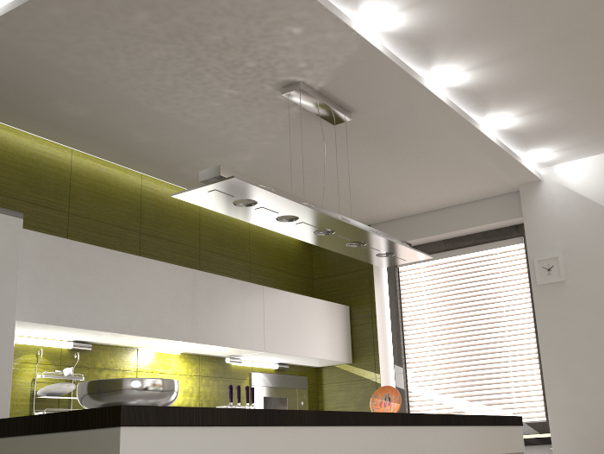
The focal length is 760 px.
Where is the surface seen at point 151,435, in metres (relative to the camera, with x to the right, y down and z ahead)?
(-0.40, 0.55, 2.05)

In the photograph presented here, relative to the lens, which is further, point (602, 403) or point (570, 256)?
point (570, 256)

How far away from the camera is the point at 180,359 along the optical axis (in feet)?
15.6

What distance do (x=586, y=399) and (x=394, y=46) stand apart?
8.38 feet

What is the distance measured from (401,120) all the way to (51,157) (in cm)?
192

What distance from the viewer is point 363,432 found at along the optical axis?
9.53 ft

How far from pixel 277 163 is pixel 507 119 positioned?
53.9 inches

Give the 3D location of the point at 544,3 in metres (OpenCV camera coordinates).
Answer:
(1.02, -0.94, 3.17)

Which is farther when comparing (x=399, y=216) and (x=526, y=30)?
(x=399, y=216)

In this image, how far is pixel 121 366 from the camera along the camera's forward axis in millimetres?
4363

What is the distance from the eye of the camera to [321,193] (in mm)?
5157

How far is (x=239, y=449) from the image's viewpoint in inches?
91.3

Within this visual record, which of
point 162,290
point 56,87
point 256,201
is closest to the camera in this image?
point 256,201

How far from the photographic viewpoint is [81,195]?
14.4 ft

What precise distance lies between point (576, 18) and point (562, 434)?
2.61 m

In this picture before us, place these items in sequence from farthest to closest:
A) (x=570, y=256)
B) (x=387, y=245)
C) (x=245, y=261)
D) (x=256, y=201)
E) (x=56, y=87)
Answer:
(x=245, y=261) → (x=570, y=256) → (x=387, y=245) → (x=56, y=87) → (x=256, y=201)

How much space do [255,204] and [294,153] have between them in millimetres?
1323

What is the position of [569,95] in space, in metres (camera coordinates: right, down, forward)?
(1.43, -0.70, 4.02)

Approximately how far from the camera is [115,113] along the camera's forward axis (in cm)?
387

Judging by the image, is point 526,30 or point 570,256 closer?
point 526,30

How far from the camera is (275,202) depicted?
3.15 metres

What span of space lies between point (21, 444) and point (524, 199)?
379 centimetres

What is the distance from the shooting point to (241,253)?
5449 millimetres
